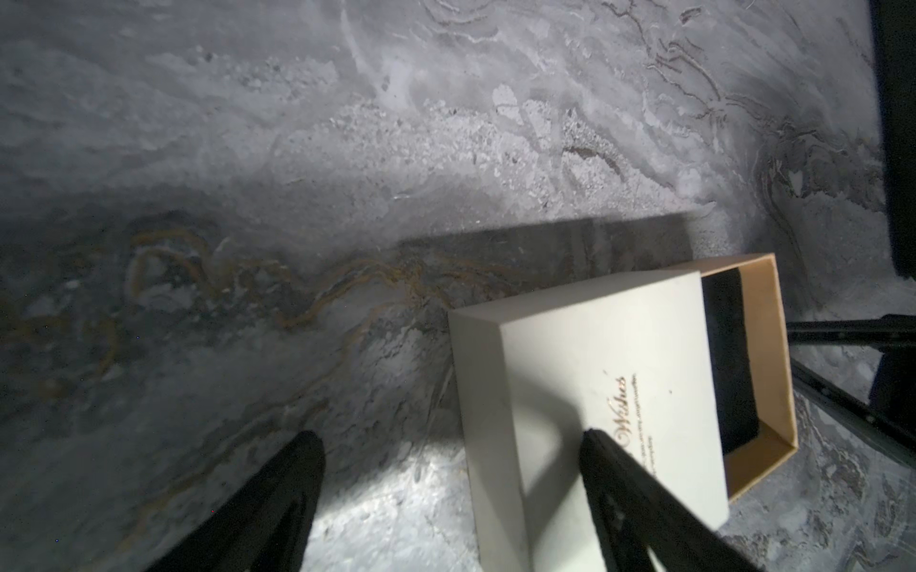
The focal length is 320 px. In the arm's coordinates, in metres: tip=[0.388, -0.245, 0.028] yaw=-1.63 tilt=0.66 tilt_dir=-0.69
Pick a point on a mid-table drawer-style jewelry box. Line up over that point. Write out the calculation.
Mid-table drawer-style jewelry box: at (594, 346)
Where the gripper would land: (429, 427)
Offset right in the image ≈ 0.039 m
Offset up in the image ≈ 0.029 m
Image right, in the arm's axes = (cos(yaw), sin(yaw)) = (cos(-1.63), sin(-1.63)) = (-0.059, -0.998)
Image up, in the arm's axes = (-sin(yaw), cos(yaw)) = (0.998, -0.059)
Move = offset right × image right + offset up × image up = 0.039 × (-0.059, -0.998) + 0.029 × (0.998, -0.059) = (0.027, -0.041) m
New position = tip + move = (0.388, -0.245) + (0.027, -0.041) = (0.415, -0.286) m
Distance to move = √(0.027² + (-0.041)²) = 0.049 m
Lined up before moving (within 0.02 m)? 0.049 ≥ 0.02, so no
